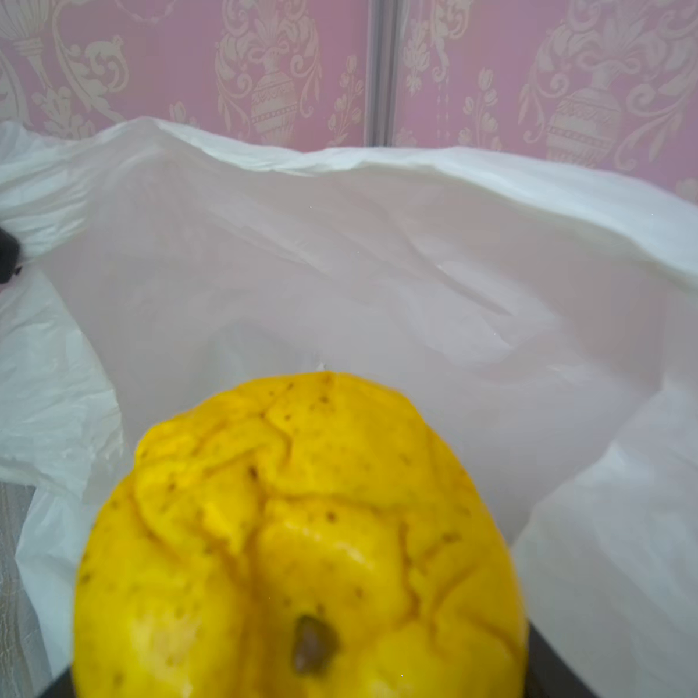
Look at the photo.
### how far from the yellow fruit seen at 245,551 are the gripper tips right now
Measured at the fingertips, my distance to the yellow fruit seen at 245,551 is 4.2 cm.

